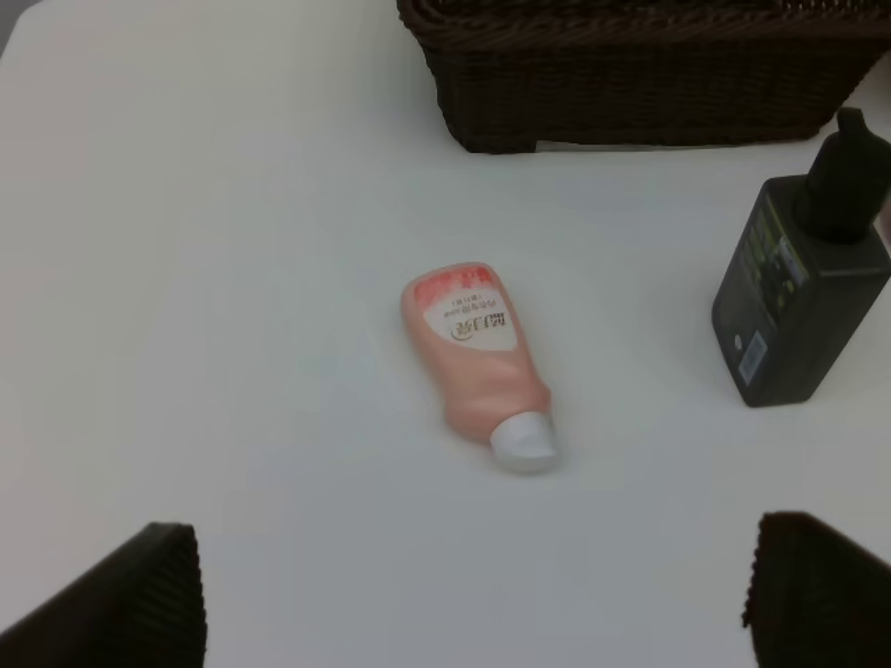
The span of the white cap from edge to edge is 0.027 m.
From the image, the width of the white label near (471, 319) is estimated at 0.042 m.
